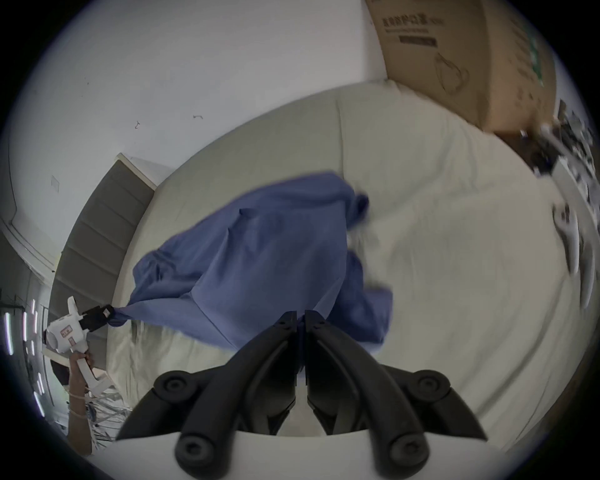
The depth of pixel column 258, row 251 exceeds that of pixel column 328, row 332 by 6.3 inches.
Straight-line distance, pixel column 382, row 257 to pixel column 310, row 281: 3.4 inches.
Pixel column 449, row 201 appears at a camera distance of 7.2 inches.
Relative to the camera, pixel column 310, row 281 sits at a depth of 7.6 inches.
